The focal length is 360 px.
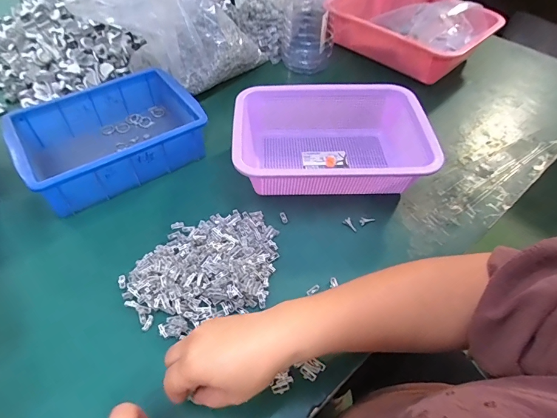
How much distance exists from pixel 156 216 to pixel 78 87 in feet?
1.098

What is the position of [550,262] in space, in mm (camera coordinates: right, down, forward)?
(207, 41, 284)

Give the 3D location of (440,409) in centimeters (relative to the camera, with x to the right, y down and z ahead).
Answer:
(10.9, 13.6, 24.8)

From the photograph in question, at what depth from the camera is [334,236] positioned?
472mm

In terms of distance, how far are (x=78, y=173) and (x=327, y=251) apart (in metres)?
0.326

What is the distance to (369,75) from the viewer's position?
2.398ft

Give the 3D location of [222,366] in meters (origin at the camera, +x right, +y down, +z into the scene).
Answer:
(-0.044, 0.124, 0.283)

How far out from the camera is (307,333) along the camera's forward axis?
0.292 metres

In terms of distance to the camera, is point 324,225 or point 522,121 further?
point 522,121

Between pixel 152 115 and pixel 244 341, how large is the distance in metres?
0.454

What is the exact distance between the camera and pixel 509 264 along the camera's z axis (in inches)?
11.28

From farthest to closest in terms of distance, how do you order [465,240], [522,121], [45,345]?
[522,121], [465,240], [45,345]

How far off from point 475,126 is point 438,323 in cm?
45.2

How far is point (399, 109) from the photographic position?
53.5 centimetres

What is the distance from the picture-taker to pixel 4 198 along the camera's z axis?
49.1 centimetres

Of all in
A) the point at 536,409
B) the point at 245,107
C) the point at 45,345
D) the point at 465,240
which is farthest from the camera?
the point at 245,107

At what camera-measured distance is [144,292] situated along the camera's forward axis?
39.9 centimetres

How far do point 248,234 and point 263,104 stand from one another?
222 mm

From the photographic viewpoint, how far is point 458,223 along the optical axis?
490mm

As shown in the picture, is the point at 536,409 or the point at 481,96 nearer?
the point at 536,409

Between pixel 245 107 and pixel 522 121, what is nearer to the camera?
pixel 245 107

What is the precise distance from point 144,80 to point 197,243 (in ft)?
1.050

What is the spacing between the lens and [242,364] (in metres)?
0.284
